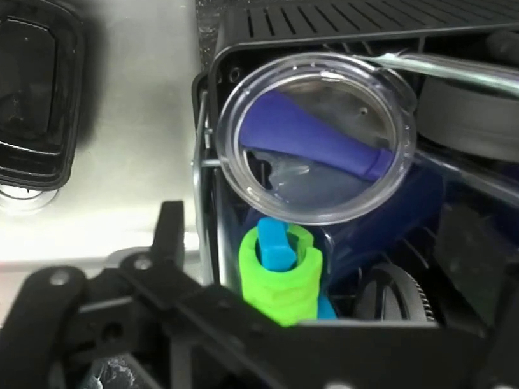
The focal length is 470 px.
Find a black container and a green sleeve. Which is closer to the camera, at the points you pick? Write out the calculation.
Black container: pixel (25, 84), depth ≈ 54.4 cm
Green sleeve: pixel (281, 288), depth ≈ 19.5 cm
Comparison: 19.5 < 54.4
Closer to the camera: green sleeve
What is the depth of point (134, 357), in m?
0.12
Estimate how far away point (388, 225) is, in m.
0.26
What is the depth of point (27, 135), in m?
0.58
